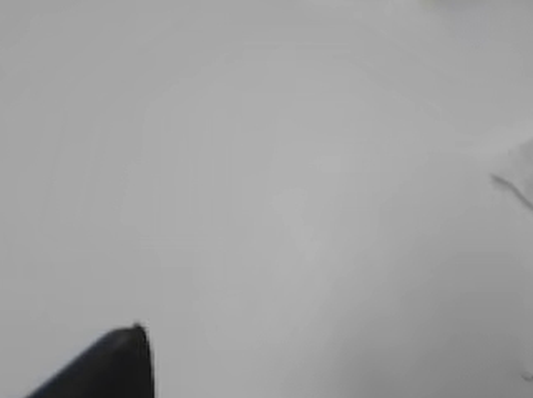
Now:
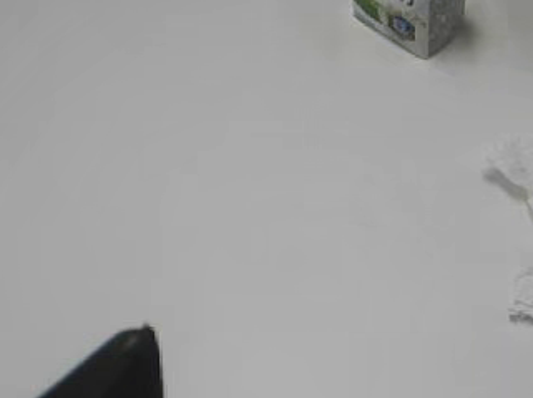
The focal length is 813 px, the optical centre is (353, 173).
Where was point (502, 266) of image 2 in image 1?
[513, 308]
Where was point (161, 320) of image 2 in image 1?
hidden
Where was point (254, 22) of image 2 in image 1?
out of view
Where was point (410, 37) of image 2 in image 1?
out of view
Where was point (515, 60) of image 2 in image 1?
out of view
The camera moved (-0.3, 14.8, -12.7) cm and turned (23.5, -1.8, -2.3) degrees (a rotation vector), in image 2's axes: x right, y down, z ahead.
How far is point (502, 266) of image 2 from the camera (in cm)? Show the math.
Same point in image 1: (513, 308)
Lens distortion: small
Without the rotation = (513, 308) rotated by (-23.5, 1.8, 2.3) degrees = (557, 711)
Disparity in y = 711 - 266 = 445 px
Pixels from centre = 711 - 173 = 538 px
Depth = (focal length * move down - pixels from centre * move ahead) / disparity = (813 * 14.8 - 538 * (-12.7)) / 445 = (12032.4 - (-6832.6)) / 445 = 18865 / 445 = 42.4 cm
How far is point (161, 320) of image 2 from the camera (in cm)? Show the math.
Same point in image 1: hidden, so can't triangulate
Depth by eye ≈ 41.8 cm
